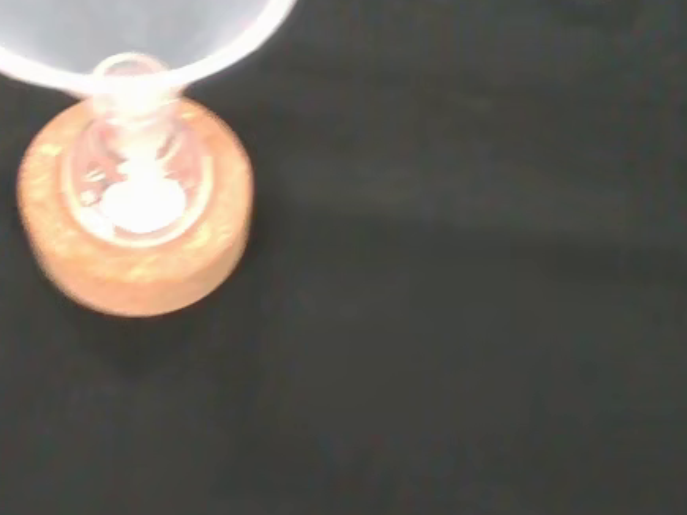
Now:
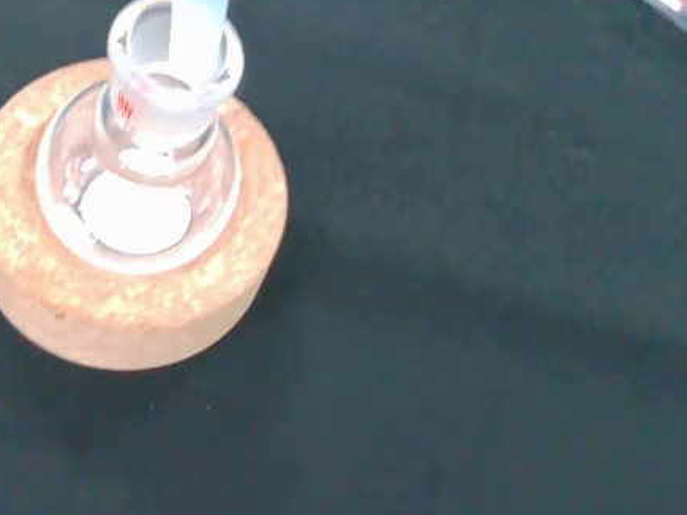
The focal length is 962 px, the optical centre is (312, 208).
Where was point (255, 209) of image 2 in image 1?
[227, 186]
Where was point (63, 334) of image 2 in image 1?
[107, 296]
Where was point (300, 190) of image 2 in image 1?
[260, 167]
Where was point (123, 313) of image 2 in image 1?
[146, 275]
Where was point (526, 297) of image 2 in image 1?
[446, 216]
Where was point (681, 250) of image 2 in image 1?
[564, 159]
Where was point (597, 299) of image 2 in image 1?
[501, 207]
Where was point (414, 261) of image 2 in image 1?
[356, 203]
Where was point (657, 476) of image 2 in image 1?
[559, 329]
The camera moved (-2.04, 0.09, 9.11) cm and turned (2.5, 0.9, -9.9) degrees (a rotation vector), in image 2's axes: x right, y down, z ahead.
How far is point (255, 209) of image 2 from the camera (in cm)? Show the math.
Same point in image 1: (227, 186)
Lens distortion: small
With the camera's turn undone = (227, 186) rotated by (-2.5, -0.9, 9.9) degrees = (213, 212)
Disparity in x = 213 - 255 = -42 px
Pixels from centre = 213 - 312 = -99 px
Depth = (focal length * move right - pixels from centre * move ahead) / disparity = (962 * (-2.04) - (-99) * 9.11) / (-42) = (-1962.48 - (-901.89)) / (-42) = -1060.59 / (-42) = 25.3 cm
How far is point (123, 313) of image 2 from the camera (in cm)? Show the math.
Same point in image 1: (146, 275)
Lens distortion: small
With the camera's turn undone = (146, 275) rotated by (-2.5, -0.9, 9.9) degrees = (117, 286)
Disparity in y = 286 - 313 = -27 px
Pixels from centre = 286 - 208 = 78 px
Depth = (focal length * move down - pixels from centre * move ahead) / disparity = (962 * 0.09 - 78 * 9.11) / (-27) = (86.58 - 710.58) / (-27) = -624 / (-27) = 23.1 cm
